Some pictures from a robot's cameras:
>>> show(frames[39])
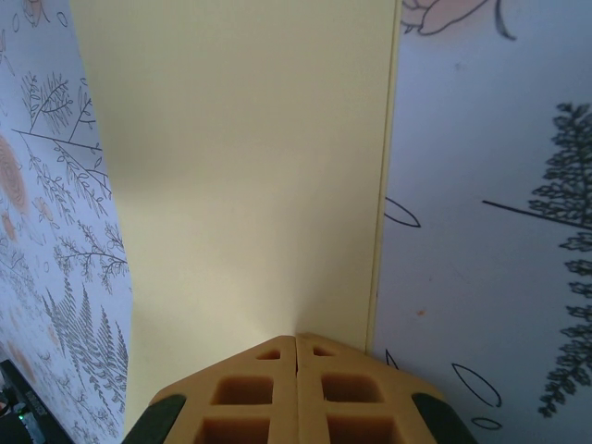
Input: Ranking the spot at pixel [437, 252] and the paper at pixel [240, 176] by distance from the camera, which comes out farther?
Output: The paper at pixel [240, 176].
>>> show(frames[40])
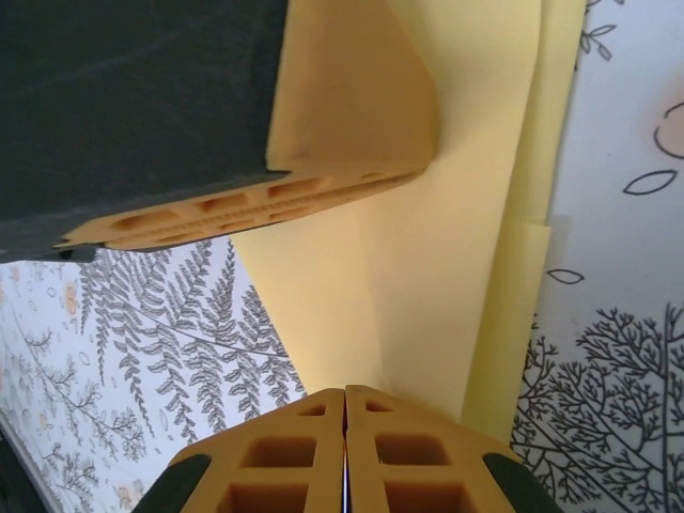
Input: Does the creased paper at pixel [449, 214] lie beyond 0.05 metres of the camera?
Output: yes
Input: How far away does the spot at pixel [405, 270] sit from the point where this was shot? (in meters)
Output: The camera is 0.091 metres from the spot at pixel [405, 270].
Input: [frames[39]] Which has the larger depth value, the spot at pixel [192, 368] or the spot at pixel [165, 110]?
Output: The spot at pixel [192, 368] sits farther back.
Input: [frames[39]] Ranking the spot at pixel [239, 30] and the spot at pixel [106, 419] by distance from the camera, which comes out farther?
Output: It's the spot at pixel [106, 419].
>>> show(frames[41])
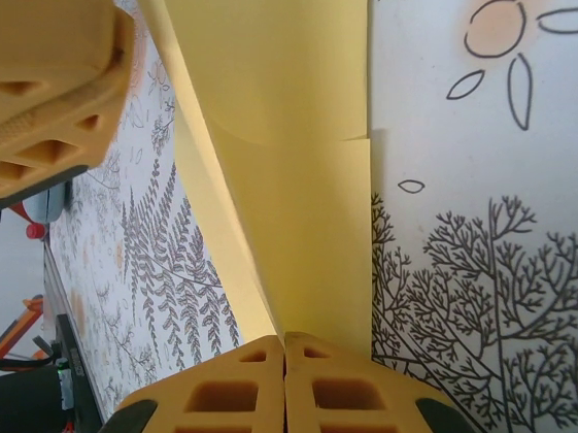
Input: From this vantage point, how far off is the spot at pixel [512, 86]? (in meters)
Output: 0.061 metres from the camera.
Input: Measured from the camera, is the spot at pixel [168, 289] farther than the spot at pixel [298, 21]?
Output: yes
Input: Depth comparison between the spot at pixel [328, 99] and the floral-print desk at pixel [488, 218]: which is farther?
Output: the spot at pixel [328, 99]
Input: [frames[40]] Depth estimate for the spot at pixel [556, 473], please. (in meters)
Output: About 0.079 metres.
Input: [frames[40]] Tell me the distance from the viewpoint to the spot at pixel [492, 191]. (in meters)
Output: Somewhere near 0.079 metres.
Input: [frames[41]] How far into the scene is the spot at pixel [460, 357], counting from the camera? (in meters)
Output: About 0.070 metres from the camera.
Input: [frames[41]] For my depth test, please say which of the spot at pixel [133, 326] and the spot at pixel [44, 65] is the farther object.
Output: The spot at pixel [133, 326] is further.
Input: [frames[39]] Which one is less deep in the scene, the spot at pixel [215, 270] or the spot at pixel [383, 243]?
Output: The spot at pixel [383, 243] is the nearer one.
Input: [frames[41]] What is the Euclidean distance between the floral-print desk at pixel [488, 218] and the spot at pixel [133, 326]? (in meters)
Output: I'd say 0.216 metres.
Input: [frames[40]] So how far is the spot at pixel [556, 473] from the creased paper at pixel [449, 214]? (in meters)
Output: Around 0.053 metres, point to point.
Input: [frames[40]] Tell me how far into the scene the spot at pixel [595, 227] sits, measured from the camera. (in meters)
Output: Around 0.071 metres.
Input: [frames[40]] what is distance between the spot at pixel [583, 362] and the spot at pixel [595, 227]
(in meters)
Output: Around 0.024 metres.
